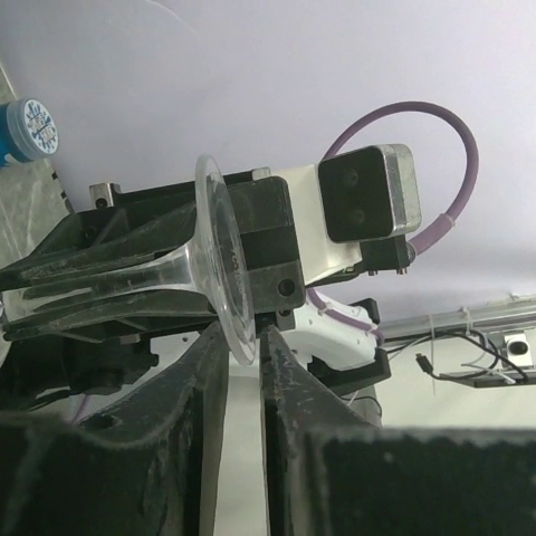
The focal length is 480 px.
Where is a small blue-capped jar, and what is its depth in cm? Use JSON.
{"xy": [9, 131], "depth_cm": 48.8}
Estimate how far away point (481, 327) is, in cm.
77.4
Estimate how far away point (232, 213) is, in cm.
19.5
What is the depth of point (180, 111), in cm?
65.0
